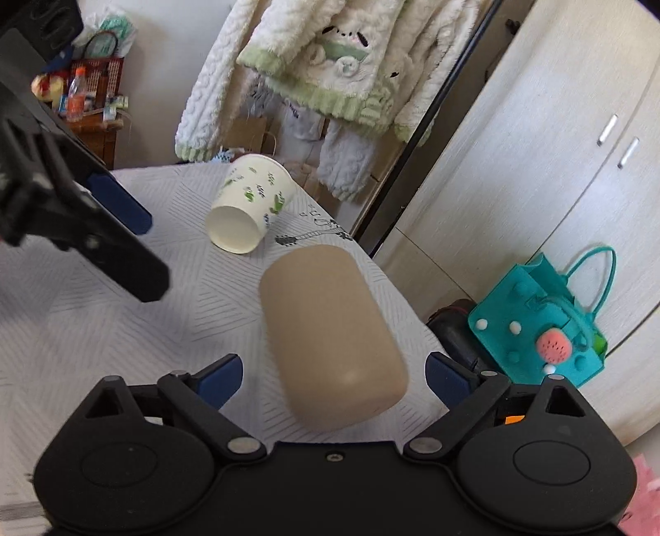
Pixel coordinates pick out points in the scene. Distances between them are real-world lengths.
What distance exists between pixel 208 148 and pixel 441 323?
79.9 cm

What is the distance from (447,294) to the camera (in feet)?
2.735

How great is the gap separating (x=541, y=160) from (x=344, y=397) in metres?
0.731

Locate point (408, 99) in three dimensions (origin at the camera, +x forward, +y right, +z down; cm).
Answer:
(68.7, 19.6, -50.0)

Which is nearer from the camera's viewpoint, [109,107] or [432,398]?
[432,398]

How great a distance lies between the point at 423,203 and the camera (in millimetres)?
802

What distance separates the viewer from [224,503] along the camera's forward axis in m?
0.041

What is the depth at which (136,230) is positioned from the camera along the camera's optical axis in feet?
0.602

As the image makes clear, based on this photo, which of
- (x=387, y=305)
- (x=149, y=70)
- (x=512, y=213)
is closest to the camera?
(x=387, y=305)

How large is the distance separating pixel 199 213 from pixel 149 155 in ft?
4.009

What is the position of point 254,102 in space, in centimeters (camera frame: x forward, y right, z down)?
(116.5, -35.8, -83.2)

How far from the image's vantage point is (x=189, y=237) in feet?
0.836

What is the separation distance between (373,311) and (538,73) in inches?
30.15

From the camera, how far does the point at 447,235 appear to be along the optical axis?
786mm

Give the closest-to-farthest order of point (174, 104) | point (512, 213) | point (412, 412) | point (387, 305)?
1. point (412, 412)
2. point (387, 305)
3. point (512, 213)
4. point (174, 104)

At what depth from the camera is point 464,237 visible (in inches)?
29.73

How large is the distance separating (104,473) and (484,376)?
0.355 feet

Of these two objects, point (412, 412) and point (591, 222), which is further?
point (591, 222)

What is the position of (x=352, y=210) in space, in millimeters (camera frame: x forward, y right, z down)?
(1094, 68, -280)

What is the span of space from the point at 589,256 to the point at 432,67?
0.589m

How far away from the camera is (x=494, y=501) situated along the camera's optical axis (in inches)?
1.49

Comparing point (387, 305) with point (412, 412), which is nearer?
point (412, 412)

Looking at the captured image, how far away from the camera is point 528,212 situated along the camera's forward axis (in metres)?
0.626
